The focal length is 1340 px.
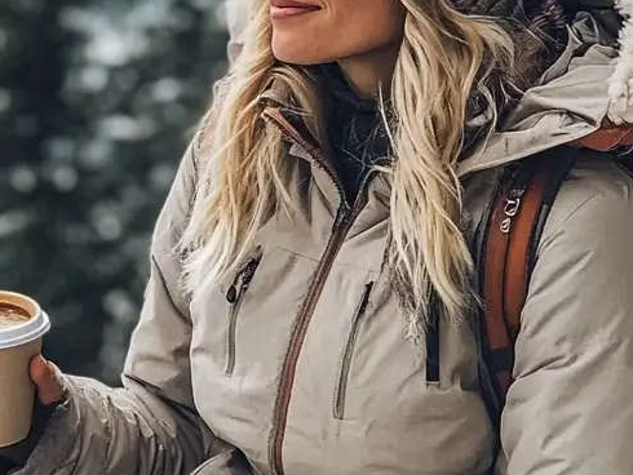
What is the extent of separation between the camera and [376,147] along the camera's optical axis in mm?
2291

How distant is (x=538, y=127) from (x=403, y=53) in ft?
0.95

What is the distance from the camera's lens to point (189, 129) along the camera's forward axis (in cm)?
1354

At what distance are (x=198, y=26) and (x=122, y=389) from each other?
13599 millimetres

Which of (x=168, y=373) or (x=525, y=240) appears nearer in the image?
(x=525, y=240)

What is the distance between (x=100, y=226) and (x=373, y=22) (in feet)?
36.0

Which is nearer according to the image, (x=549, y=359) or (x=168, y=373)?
(x=549, y=359)

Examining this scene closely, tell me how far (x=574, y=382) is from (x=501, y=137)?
39 cm

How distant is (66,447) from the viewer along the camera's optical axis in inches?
95.6

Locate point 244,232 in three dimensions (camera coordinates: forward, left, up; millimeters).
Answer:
(2271, 121, 8)

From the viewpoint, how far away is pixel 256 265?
2.24m

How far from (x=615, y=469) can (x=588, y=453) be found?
1.9 inches

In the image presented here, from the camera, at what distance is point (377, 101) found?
2320 millimetres

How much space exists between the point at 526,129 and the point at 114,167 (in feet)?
37.5

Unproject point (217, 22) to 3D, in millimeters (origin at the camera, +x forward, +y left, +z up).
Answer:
(15613, 1144, 2491)

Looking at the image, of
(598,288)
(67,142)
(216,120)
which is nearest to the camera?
(598,288)

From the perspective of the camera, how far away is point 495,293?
205cm

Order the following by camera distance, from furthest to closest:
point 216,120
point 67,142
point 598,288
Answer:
point 67,142 → point 216,120 → point 598,288

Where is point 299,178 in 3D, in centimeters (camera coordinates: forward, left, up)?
(229, 3, 10)

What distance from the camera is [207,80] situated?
15.5 metres

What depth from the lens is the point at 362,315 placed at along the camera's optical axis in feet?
6.90

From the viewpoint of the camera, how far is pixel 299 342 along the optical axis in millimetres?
2132
